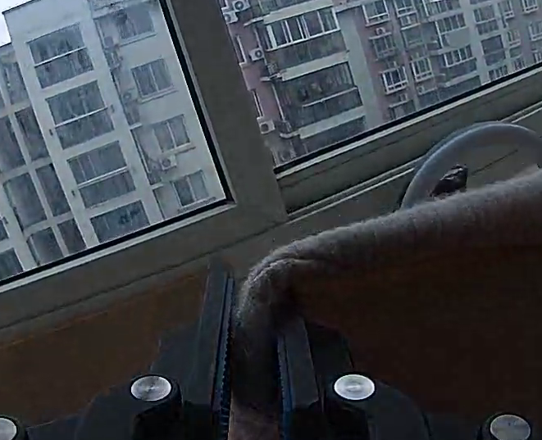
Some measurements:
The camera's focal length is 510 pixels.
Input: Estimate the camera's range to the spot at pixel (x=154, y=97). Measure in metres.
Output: 0.600 metres
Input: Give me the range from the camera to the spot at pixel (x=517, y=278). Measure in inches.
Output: 4.5 inches
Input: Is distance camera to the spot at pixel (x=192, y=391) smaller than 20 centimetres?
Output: yes
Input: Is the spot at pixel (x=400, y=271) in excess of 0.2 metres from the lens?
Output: no
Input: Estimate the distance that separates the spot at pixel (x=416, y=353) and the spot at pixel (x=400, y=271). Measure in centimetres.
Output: 2.1 centimetres
